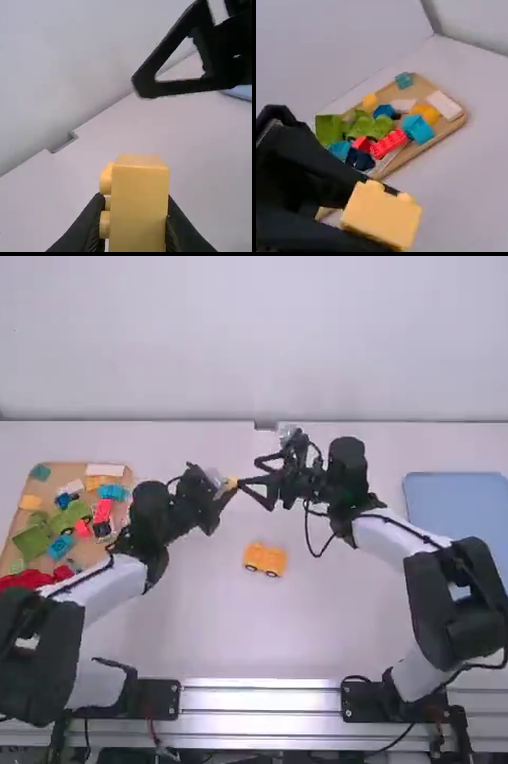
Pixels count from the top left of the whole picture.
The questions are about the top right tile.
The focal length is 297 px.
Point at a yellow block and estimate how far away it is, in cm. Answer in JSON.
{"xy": [381, 215], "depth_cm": 12.9}
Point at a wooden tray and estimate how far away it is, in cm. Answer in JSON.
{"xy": [425, 89], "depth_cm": 63.5}
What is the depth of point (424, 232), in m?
0.37
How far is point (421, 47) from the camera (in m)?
0.83
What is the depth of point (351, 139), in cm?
57.8
